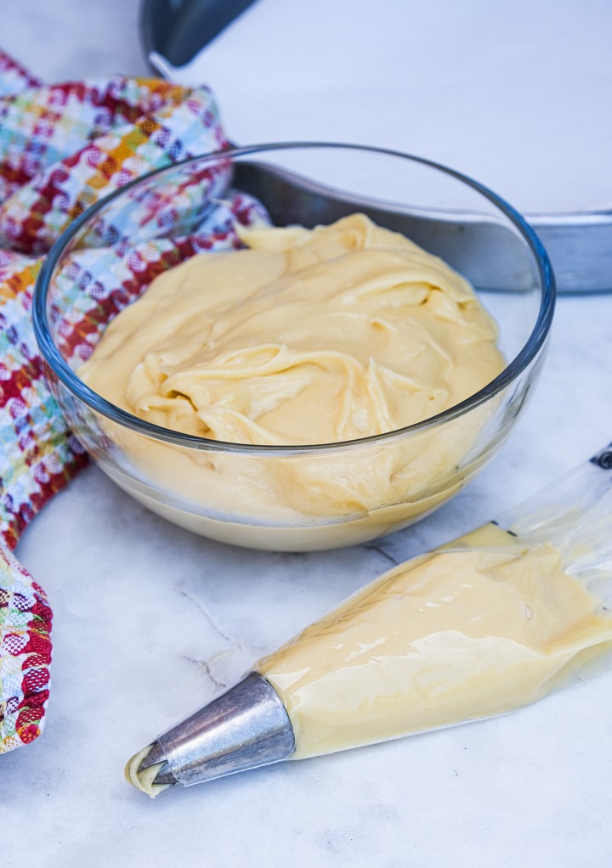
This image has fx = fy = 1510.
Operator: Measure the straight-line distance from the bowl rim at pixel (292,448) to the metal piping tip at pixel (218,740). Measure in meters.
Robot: ~0.094 m.
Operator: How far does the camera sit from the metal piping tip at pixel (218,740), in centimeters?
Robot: ~47.0 cm.
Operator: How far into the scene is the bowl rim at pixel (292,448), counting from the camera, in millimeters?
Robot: ~480 mm.
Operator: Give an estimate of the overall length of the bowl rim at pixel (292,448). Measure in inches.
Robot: ~7.0 in.
